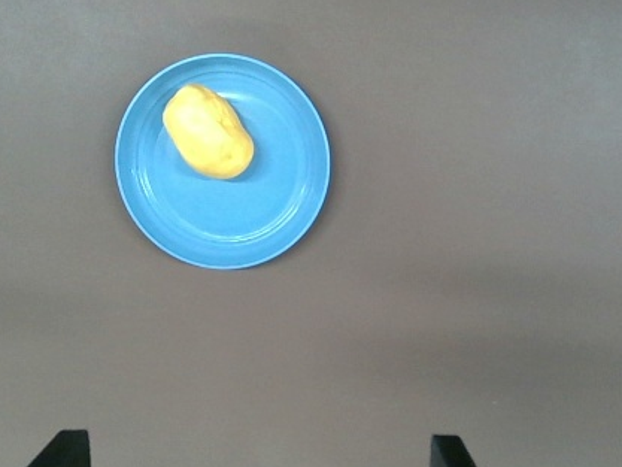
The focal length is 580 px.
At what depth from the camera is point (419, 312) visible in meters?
0.589

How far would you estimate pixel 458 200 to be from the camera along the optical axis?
570 mm

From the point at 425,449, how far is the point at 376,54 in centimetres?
41.2

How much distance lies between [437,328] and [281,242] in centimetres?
18.6

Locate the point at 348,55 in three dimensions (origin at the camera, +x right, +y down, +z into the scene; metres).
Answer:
(0.035, -0.167, 0.544)

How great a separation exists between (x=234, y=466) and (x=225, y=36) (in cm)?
44.2

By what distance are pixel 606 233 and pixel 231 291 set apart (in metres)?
0.380

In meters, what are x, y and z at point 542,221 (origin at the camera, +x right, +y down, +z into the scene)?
(0.230, -0.012, 0.575)

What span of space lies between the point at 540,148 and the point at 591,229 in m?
0.098

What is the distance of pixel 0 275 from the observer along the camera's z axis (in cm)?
57.5

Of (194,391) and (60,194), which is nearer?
(60,194)

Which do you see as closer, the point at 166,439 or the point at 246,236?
the point at 246,236

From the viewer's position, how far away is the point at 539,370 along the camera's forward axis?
0.603m

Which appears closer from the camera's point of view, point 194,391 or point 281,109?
point 281,109

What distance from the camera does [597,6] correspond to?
0.540 metres

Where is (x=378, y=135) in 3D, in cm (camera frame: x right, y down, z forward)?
(6.4, -9.5, 55.7)

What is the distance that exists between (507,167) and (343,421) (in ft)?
1.017

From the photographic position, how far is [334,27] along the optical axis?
53.9cm

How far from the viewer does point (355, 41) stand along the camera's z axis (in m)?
0.541

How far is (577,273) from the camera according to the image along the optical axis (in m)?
0.586

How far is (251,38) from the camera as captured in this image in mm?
539
